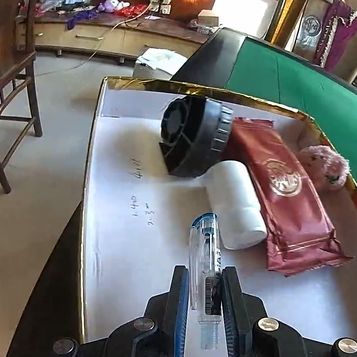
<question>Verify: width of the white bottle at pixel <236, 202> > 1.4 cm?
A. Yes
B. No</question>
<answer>A</answer>
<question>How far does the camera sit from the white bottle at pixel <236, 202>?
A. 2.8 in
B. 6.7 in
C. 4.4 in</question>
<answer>B</answer>
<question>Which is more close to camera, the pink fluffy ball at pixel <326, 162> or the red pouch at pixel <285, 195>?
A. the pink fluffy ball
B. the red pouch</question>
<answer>B</answer>
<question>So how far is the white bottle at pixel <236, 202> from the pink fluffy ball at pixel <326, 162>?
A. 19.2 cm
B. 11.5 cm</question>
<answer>B</answer>
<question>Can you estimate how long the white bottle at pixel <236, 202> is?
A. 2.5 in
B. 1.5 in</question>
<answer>A</answer>
